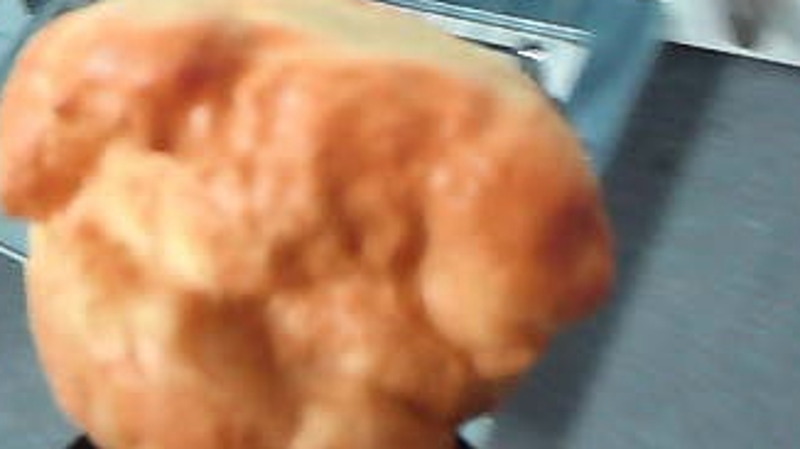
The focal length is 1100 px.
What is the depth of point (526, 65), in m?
0.372
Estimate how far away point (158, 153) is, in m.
0.082
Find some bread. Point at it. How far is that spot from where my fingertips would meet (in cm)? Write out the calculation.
Where the fingertips would meet: pixel (271, 399), depth ≈ 12.3 cm
Bread: pixel (290, 273), depth ≈ 8.0 cm
Forward = object depth − fingertip depth = 8.0 − 12.3 = -4.3 cm
Right of the fingertips ≈ 0.1 cm
Down from the fingertips ≈ -2.0 cm
Total distance = √(forward² + right² + down²) = √((-4.3)² + 0.1² + (-2.0)²) = 4.7 cm
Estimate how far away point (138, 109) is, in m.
0.082
